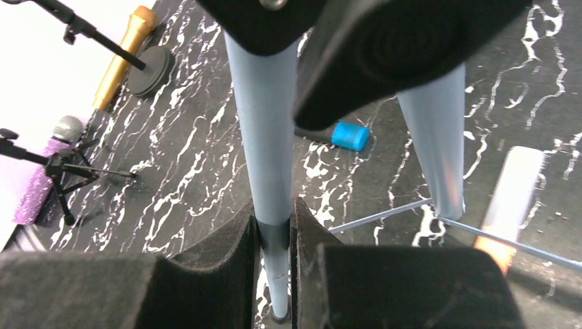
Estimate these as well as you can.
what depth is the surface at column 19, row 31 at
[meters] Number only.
0.546
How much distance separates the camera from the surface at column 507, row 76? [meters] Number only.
0.270
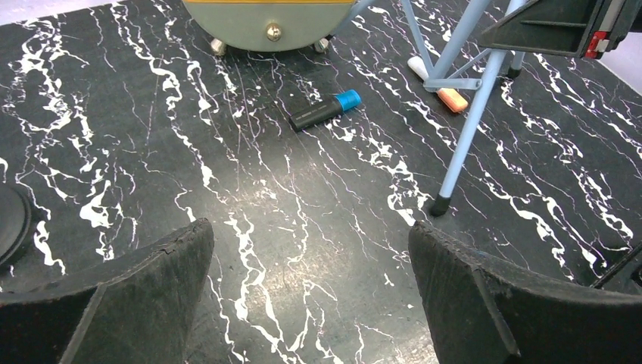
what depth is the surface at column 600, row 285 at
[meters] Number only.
0.392
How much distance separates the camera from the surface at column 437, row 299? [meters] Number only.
0.115
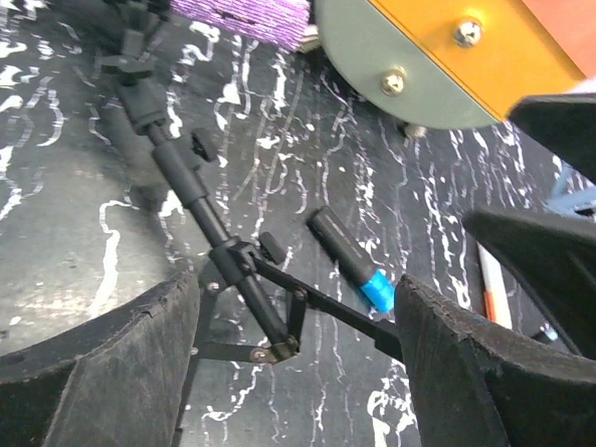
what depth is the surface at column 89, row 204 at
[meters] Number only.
0.272
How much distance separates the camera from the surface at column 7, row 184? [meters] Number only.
0.249
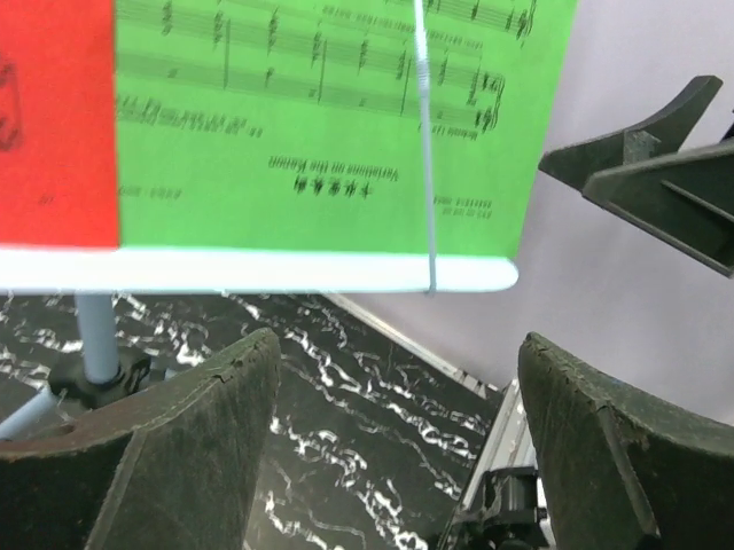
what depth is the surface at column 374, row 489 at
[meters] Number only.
0.636
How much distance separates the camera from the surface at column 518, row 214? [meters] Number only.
0.255
